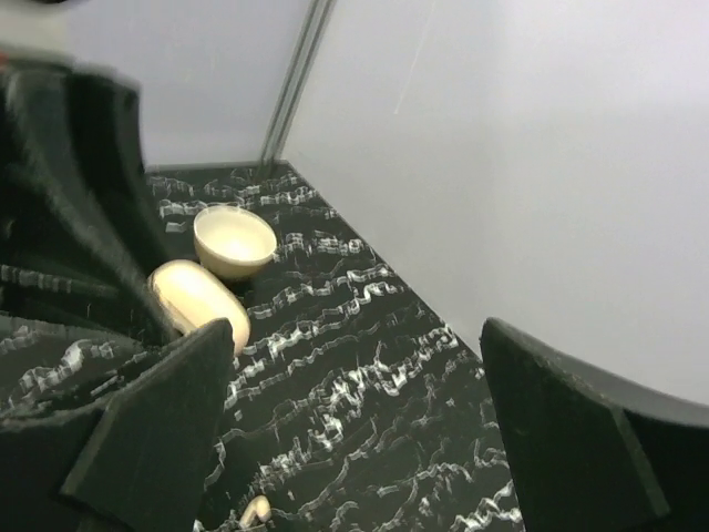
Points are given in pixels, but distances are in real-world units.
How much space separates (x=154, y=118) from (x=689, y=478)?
0.82 m

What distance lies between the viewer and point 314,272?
2.340 ft

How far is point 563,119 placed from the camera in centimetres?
57.3

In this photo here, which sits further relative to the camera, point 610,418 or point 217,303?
point 217,303

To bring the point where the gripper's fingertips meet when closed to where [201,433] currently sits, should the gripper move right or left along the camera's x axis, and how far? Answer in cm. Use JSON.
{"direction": "left", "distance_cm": 4.2}

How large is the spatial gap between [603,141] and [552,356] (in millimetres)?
551

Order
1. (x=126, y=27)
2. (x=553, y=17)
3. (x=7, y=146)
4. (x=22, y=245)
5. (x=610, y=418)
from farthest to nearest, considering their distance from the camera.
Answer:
(x=126, y=27), (x=553, y=17), (x=22, y=245), (x=7, y=146), (x=610, y=418)

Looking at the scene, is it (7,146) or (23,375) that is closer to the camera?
(7,146)

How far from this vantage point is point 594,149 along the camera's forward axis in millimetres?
557

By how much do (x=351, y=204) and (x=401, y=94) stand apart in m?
0.23

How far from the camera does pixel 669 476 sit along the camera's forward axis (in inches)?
2.27

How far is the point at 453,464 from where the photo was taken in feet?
1.82

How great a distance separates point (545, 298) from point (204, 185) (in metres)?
0.59

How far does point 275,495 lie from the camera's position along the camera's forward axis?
435 millimetres

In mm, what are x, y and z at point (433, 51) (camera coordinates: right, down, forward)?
(116, -340, 668)

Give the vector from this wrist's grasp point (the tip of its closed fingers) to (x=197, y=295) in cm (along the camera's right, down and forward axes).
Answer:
(-6.9, -0.9, 4.0)

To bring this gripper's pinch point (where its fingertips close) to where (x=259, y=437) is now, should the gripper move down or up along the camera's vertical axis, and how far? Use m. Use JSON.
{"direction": "down", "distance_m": 0.162}

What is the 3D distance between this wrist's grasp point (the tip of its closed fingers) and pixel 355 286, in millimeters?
584

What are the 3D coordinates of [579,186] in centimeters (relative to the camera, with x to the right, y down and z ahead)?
(29.7, -11.3, 58.0)

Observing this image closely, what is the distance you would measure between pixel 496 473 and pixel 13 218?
59.5cm

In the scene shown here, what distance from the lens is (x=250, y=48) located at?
2.451ft

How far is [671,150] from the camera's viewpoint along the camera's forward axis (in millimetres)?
505

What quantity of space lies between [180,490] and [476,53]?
67.5 cm

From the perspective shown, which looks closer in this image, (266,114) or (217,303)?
(217,303)

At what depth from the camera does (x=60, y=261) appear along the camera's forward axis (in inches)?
6.85

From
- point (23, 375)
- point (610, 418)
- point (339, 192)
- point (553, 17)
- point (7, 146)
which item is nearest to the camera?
point (610, 418)

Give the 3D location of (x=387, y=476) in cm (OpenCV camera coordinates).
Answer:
(3.3, 23.9, 50.3)
